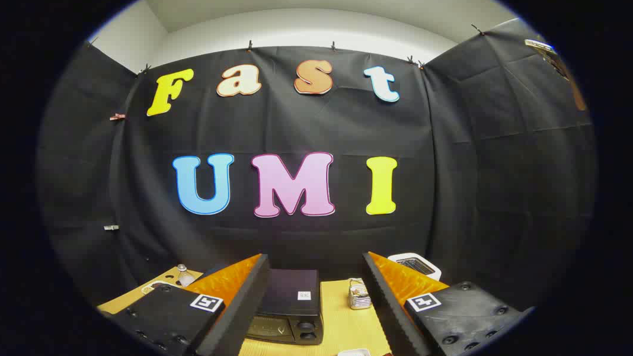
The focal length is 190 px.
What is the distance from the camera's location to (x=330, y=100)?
2.823ft

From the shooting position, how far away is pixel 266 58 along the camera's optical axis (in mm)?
830

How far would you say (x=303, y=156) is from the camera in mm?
830

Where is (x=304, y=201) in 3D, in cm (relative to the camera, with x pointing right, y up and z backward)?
(-5.1, -11.3, -81.9)

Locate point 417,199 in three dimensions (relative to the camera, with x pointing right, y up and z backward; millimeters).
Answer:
(509, -127, -880)

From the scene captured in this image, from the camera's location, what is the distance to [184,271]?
1.515 ft

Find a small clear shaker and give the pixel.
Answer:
(183, 276)

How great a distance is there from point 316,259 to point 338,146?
23.23 inches

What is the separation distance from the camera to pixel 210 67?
2.579 ft

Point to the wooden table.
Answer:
[339, 326]

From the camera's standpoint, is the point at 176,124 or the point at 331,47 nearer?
the point at 176,124

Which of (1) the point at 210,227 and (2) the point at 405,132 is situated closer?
(1) the point at 210,227

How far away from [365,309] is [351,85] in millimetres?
1106

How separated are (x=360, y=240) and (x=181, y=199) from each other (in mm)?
862

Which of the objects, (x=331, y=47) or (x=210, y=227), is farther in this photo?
(x=331, y=47)

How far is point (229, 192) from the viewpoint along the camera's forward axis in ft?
2.562

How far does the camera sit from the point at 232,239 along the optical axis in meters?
0.767

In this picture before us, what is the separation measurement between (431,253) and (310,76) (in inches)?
48.86

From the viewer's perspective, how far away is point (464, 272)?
64.8cm
